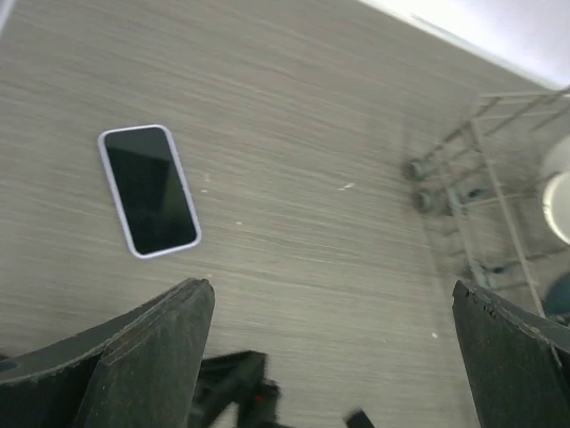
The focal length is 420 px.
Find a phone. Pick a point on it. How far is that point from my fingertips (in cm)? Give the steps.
Where the fingertips would meet: at (331, 291), depth ≈ 14.9 cm
Phone: at (150, 190), depth ≈ 46.7 cm
Ahead = object depth - fingertip depth = 46.7 - 14.9 = 31.8 cm
Right of the fingertips ≈ -21.1 cm
Down from the fingertips ≈ -7.4 cm
Distance = √(ahead² + right² + down²) = √(31.8² + (-21.1)² + (-7.4)²) = 38.9 cm
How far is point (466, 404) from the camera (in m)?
0.575
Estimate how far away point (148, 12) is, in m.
0.523
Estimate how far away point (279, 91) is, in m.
0.572
